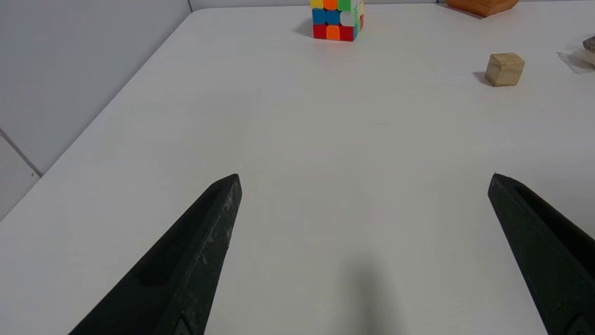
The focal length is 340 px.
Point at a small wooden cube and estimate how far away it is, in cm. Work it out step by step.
Position in the image: (504, 69)
Opposite edges: (487, 64), (521, 75)
Size in pixels = sqrt((521 - 487)**2 + (75 - 64)**2) = 36 px
Real size ~ 3.7 cm
Depth = focal length * real size / size in pixels = 340 * 3.7 / 36 = 34.9 cm
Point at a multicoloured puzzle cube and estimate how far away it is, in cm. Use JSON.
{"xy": [338, 18], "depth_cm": 45.1}
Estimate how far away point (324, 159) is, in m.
0.301
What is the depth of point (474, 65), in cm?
41.1
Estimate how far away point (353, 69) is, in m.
0.417
